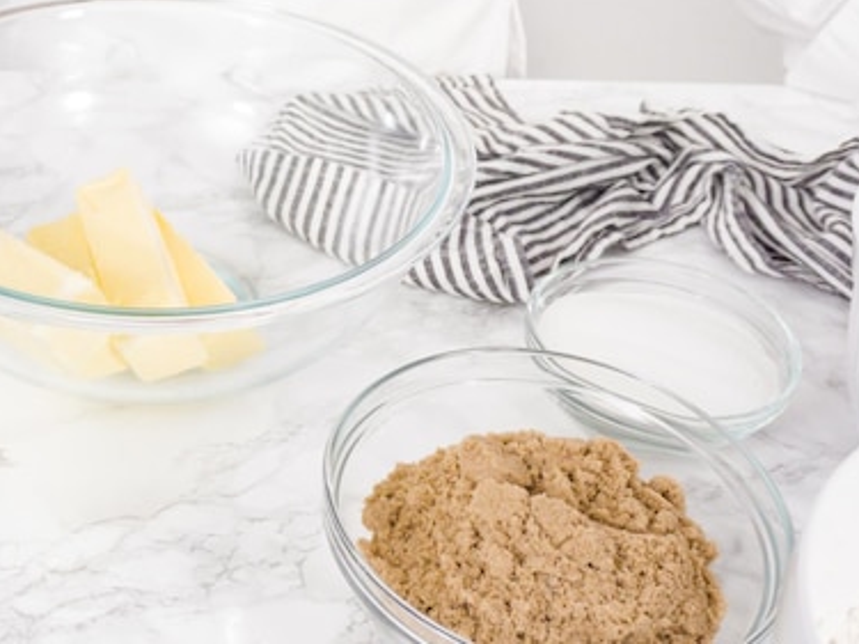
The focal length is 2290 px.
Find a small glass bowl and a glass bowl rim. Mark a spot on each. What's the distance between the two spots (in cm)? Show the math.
Small glass bowl: pixel (672, 338), depth ≈ 96.0 cm
Glass bowl rim: pixel (140, 319), depth ≈ 85.0 cm
Difference in the image plane ≈ 22.2 cm
Depth difference = 96.0 − 85.0 = 11.0 cm
Total distance = √(difference in the image plane² + depth difference²) = √(22.2² + 11.0²) = 24.8 cm
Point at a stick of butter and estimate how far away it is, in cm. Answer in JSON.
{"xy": [21, 276], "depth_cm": 91.1}
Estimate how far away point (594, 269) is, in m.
0.98
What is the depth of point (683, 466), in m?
0.87
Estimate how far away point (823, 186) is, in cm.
100.8
